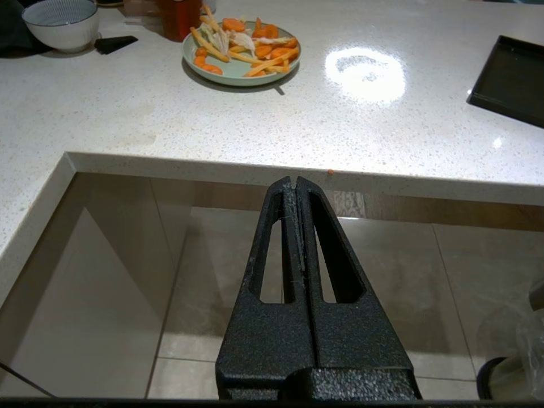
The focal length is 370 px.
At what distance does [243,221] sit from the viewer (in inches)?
58.09

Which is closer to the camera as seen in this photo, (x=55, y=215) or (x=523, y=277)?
(x=55, y=215)

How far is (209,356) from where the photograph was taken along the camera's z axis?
1.126 m

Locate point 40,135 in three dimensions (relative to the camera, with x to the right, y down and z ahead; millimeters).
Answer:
(-303, -89, 476)

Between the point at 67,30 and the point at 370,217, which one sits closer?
the point at 67,30

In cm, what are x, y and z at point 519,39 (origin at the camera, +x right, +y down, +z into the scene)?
(49.0, -32.5, 74.4)

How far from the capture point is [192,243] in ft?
4.578

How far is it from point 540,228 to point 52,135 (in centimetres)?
177.2

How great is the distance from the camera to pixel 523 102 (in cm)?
58.9

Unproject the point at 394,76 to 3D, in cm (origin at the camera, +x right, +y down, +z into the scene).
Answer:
(20.5, -21.2, 62.5)

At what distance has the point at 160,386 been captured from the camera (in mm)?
1065

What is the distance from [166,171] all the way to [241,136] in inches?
4.28

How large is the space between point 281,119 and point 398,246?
1072 millimetres

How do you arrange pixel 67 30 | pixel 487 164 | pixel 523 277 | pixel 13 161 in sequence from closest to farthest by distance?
pixel 13 161 → pixel 487 164 → pixel 67 30 → pixel 523 277

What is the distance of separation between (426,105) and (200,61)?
366mm

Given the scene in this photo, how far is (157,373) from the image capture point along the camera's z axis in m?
1.089

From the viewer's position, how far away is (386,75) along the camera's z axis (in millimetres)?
627

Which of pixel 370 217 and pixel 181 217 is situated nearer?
pixel 181 217

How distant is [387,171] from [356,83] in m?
0.206

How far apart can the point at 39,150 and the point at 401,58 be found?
0.596 meters

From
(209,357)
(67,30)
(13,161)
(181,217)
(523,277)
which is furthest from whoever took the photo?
(523,277)

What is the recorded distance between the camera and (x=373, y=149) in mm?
497

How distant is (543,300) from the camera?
4.167ft
